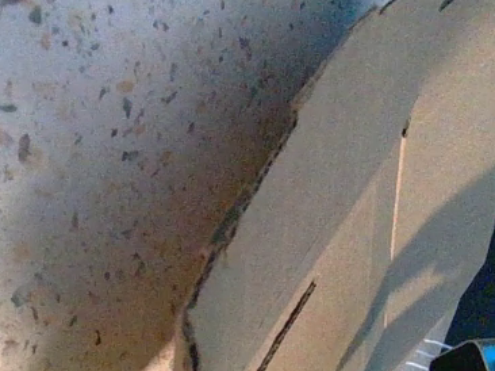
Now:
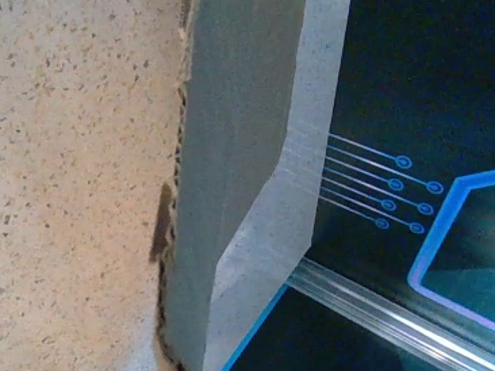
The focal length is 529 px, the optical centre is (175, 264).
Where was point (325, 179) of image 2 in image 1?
out of view
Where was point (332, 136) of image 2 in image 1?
out of view
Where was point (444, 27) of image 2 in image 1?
out of view
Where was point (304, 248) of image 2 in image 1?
out of view
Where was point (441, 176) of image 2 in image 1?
out of view
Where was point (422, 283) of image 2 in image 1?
out of view
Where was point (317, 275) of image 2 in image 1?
out of view
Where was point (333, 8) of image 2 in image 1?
out of view
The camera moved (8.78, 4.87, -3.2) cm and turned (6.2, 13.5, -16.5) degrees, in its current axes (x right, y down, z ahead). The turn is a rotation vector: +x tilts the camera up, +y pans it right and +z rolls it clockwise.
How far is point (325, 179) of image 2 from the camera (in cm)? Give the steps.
In image 1: out of view, so can't triangulate
Depth by eye ≈ 65.0 cm
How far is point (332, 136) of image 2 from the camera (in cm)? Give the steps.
In image 1: out of view, so can't triangulate
Depth by eye ≈ 58.7 cm
